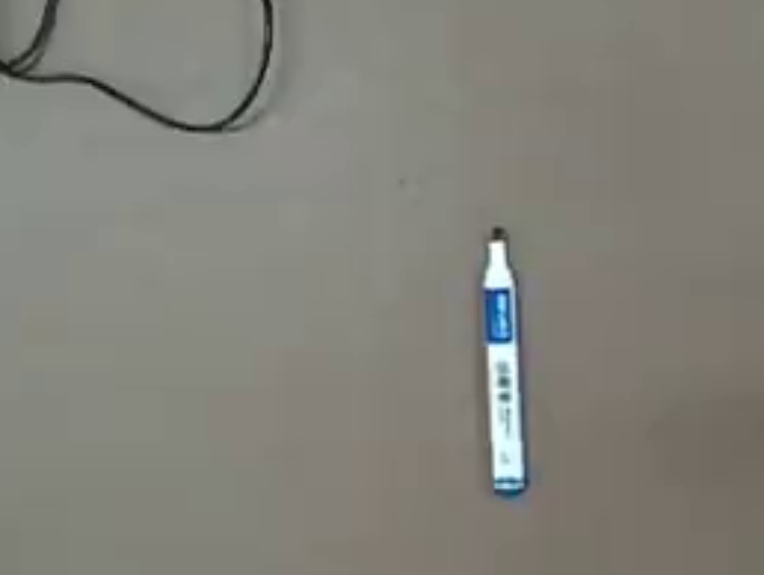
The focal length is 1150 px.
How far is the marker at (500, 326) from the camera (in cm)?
58.6
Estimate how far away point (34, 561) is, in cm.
61.9
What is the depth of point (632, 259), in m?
0.585
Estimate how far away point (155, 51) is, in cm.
58.8
